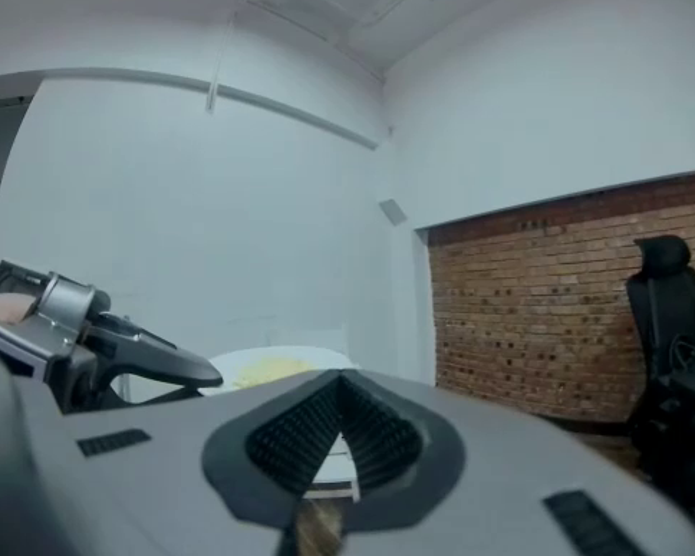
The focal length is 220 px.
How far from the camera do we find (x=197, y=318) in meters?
0.838

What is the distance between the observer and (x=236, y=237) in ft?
3.138

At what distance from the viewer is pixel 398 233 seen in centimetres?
164.5

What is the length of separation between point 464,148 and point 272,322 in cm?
159.1

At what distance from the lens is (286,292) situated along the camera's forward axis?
1113 mm

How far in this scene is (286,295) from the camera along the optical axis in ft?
3.651

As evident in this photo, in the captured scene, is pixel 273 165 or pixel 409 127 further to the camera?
pixel 409 127

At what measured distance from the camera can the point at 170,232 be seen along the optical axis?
767 mm

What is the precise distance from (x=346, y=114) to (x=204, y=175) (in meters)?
1.123

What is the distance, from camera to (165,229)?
0.755m

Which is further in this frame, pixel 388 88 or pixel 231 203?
pixel 388 88

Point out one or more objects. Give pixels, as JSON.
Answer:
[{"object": "plate", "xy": [277, 368]}]

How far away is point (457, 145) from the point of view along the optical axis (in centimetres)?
122.9

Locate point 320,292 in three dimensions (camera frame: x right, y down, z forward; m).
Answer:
(-0.153, 0.084, 1.248)

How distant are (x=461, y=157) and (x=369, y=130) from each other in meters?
0.754

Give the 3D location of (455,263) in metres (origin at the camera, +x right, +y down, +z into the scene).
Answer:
(0.789, -0.096, 1.484)

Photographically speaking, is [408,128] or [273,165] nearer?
[273,165]

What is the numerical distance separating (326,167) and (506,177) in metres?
1.121
